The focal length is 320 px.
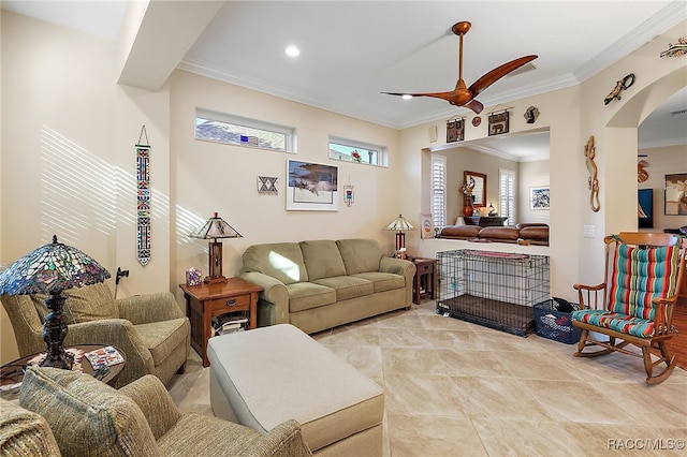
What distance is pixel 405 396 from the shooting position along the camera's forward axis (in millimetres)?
2314

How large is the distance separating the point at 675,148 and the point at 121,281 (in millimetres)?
9355

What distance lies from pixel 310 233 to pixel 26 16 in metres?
3.30

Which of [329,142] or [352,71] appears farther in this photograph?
[329,142]

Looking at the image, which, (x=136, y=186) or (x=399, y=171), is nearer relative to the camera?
(x=136, y=186)

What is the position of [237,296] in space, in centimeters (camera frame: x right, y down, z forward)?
(-97, 63, 295)

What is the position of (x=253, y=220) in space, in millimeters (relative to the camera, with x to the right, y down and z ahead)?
(-1084, -97, 3881)

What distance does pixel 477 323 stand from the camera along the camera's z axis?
3.85 meters

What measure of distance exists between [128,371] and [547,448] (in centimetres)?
249

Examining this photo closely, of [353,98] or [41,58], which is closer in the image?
[41,58]

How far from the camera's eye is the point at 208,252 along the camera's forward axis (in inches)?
138

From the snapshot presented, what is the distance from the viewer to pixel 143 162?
9.74 feet

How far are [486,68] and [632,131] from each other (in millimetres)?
1717

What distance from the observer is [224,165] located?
3645 mm

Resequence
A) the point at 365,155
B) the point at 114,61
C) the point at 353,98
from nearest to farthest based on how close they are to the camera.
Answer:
the point at 114,61, the point at 353,98, the point at 365,155

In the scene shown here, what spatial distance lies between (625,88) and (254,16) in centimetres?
350

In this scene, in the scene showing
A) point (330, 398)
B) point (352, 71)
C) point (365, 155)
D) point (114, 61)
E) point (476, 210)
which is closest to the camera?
point (330, 398)

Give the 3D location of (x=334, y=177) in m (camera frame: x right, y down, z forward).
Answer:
(-0.13, -0.73, 4.62)

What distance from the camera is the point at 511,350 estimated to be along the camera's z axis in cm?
311

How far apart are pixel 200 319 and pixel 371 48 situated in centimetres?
304

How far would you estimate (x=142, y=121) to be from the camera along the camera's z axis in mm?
2957

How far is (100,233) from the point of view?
291cm

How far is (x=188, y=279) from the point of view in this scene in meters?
3.15
